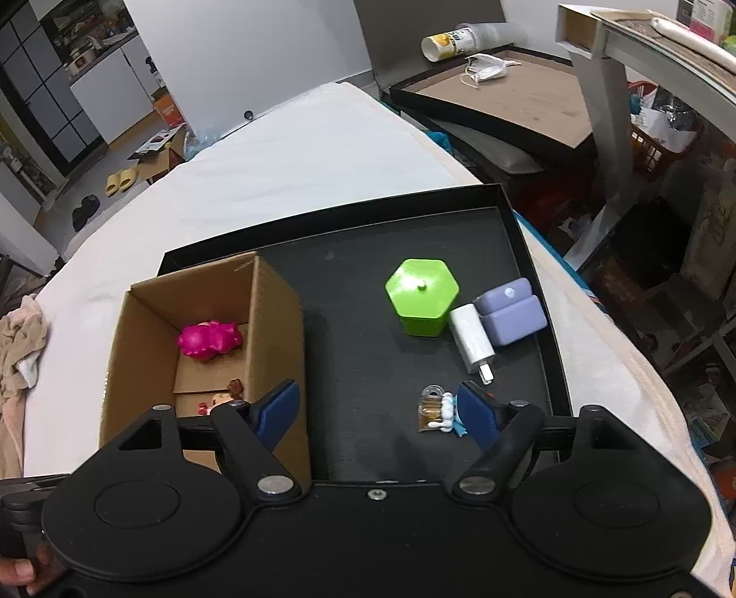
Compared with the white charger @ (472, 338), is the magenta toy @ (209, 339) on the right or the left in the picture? left
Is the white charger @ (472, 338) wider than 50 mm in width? nope
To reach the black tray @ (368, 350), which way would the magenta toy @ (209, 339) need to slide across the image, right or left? right
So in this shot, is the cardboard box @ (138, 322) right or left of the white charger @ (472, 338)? left
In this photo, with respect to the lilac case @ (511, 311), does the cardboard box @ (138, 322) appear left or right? left
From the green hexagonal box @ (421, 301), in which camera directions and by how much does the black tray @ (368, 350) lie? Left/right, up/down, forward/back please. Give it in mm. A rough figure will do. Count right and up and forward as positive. (-41, -42, +41)
